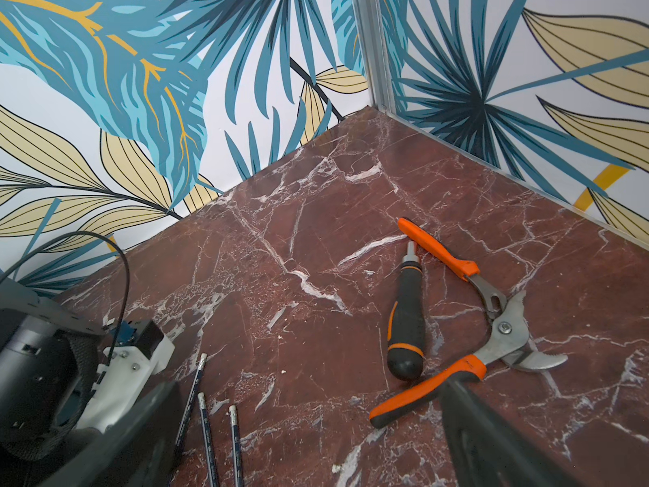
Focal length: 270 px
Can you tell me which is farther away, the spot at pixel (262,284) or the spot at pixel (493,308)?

the spot at pixel (262,284)

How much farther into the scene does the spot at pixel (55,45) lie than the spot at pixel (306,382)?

Something like 8.8 cm.

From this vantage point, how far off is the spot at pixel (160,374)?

It's 36.1 cm away.

